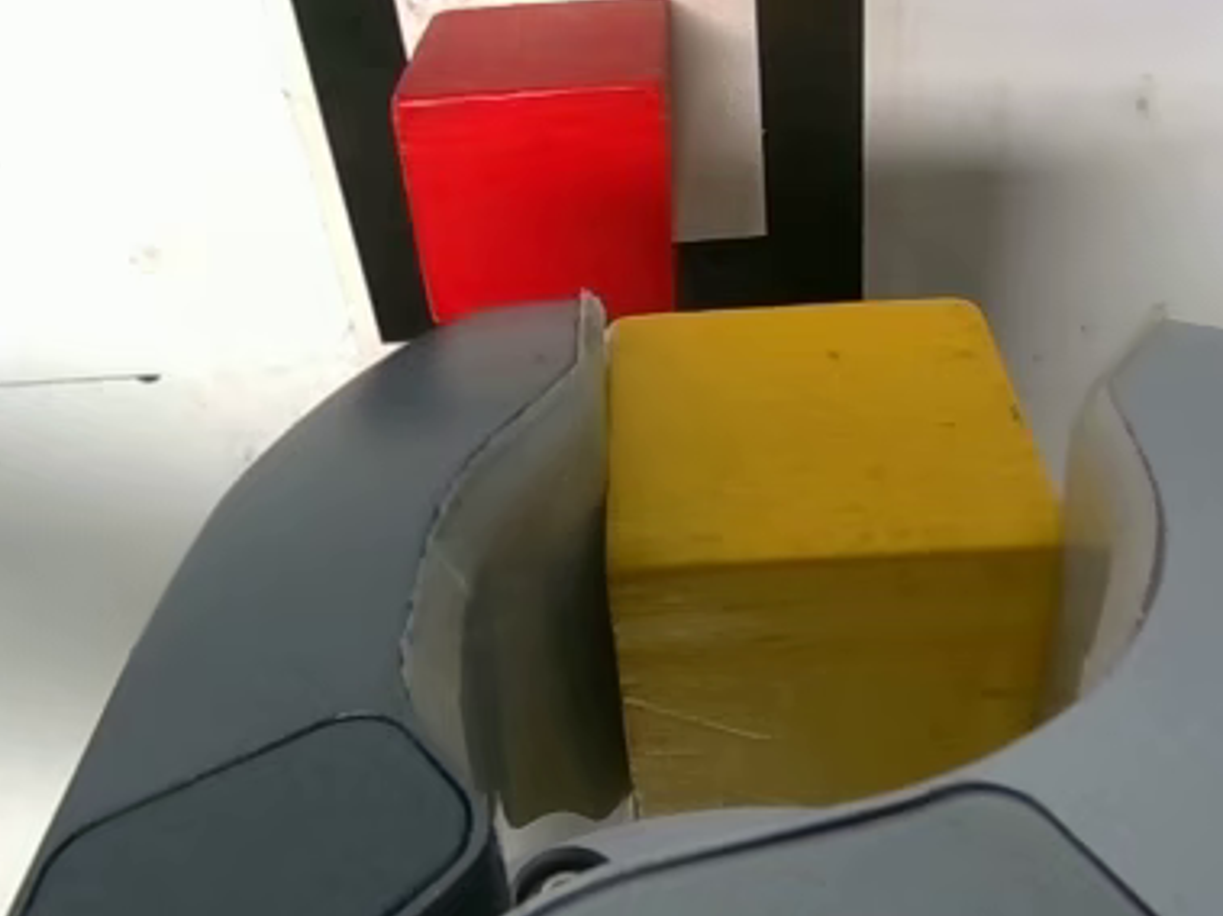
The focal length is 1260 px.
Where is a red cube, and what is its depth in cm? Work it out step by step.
Location: (530, 108)
Opposite edges: (406, 164), (670, 155)
Size in pixels = √((670 - 406)² + (164 - 155)²) = 264 px
Actual size ≈ 3.9 cm
Distance = focal length · actual size / size in pixels = 1260 · 3.9 / 264 = 18.6 cm
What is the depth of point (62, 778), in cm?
35.7
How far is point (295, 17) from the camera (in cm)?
21.8
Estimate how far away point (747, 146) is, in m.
0.229
